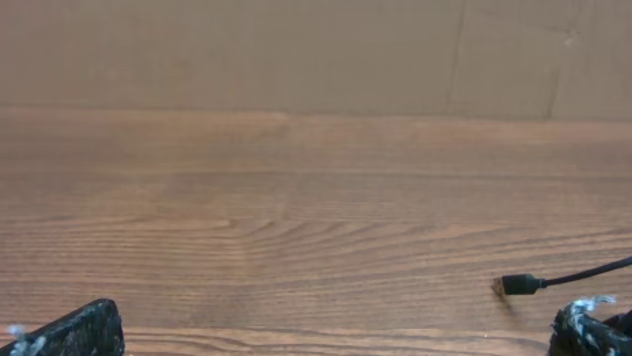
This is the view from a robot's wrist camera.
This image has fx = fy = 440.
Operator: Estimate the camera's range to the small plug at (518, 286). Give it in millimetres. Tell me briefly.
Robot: Approximately 310 millimeters.
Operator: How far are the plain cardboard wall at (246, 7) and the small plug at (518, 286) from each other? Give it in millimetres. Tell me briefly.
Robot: Estimated: 432 millimeters.
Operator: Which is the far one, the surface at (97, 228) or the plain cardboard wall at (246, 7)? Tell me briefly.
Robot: The plain cardboard wall at (246, 7), I'd say.
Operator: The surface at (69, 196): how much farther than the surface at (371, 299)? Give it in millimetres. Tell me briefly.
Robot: Just about 118 millimeters.
